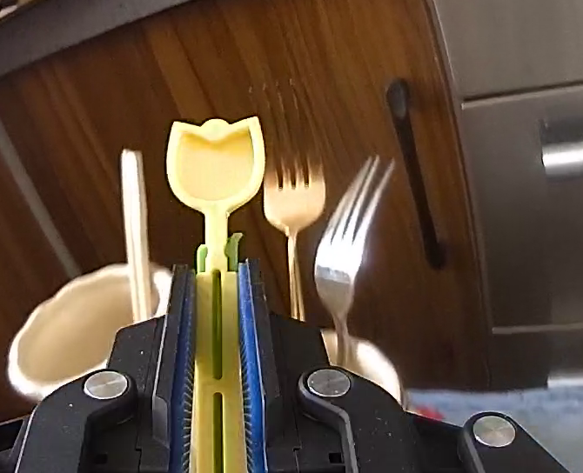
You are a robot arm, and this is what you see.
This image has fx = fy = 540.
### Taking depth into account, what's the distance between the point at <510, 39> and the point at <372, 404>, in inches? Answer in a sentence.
The distance of the point at <510, 39> from the point at <372, 404> is about 11.5 inches.

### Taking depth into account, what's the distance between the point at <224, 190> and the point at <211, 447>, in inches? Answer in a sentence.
The distance of the point at <224, 190> from the point at <211, 447> is about 2.6 inches.

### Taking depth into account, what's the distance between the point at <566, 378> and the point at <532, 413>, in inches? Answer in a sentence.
The distance of the point at <566, 378> from the point at <532, 413> is about 8.6 inches.

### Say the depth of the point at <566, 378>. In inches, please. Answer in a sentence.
The point at <566, 378> lies at roughly 17.6 inches from the camera.

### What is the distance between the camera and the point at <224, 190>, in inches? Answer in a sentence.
Looking through the camera, the point at <224, 190> is about 5.4 inches away.

